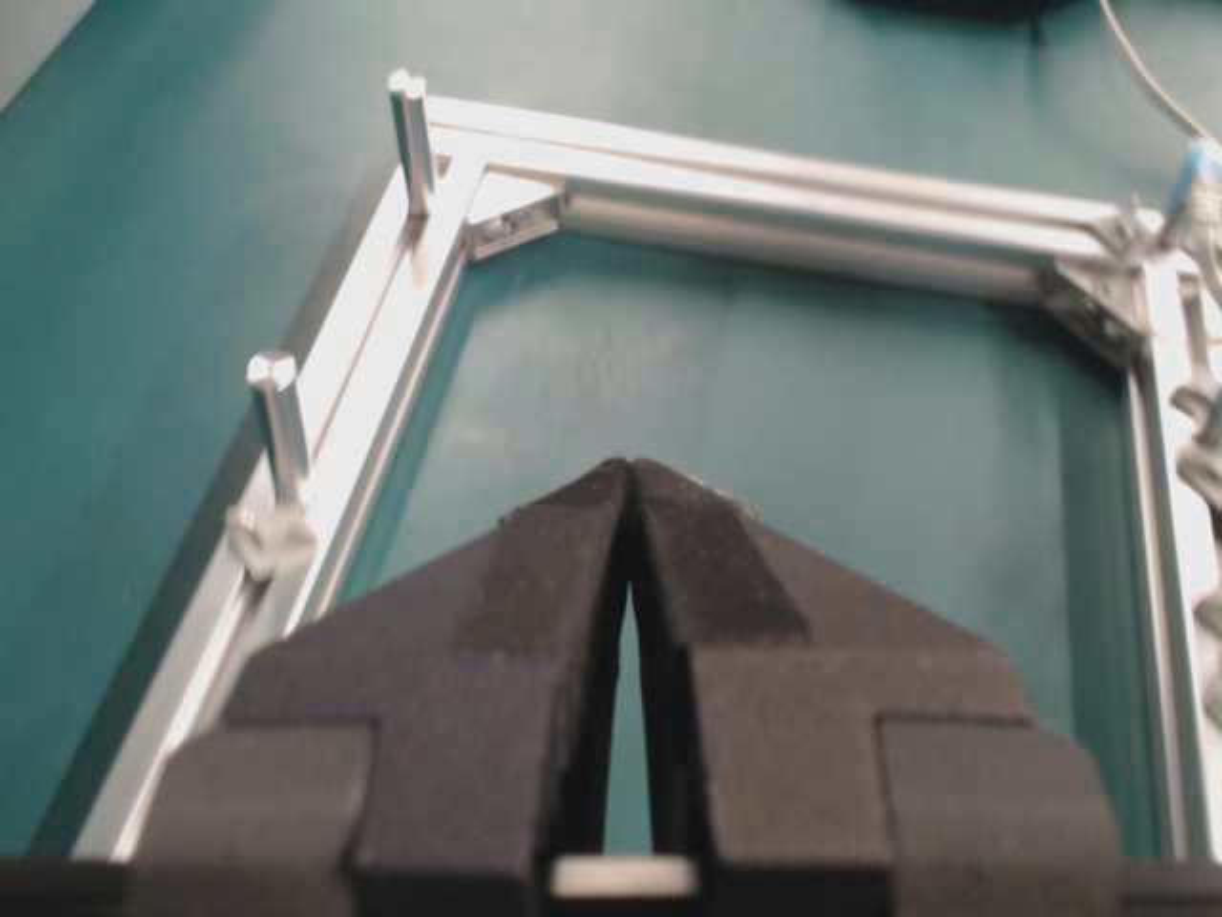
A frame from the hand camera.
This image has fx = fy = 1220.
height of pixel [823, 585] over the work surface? Roughly 9.7 in
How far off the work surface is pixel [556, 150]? Roughly 1.0 in
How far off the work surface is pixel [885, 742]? Roughly 10.2 in
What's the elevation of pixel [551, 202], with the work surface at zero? Roughly 0.6 in
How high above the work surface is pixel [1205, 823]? Roughly 0.8 in
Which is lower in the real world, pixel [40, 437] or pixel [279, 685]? Pixel [40, 437]
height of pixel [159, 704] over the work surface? Roughly 1.0 in
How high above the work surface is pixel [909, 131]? Roughly 0.0 in
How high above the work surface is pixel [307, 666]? Roughly 9.9 in
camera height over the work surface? Roughly 12.4 in
